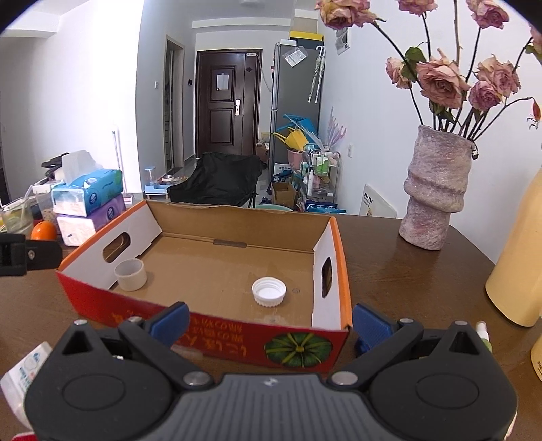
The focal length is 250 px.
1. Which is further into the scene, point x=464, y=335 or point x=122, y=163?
Point x=122, y=163.
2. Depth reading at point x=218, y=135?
~13.8 ft.
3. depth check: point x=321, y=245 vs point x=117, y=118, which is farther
Point x=117, y=118.
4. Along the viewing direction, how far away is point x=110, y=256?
~1.0 ft.
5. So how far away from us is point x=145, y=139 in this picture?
~7.9 ft.
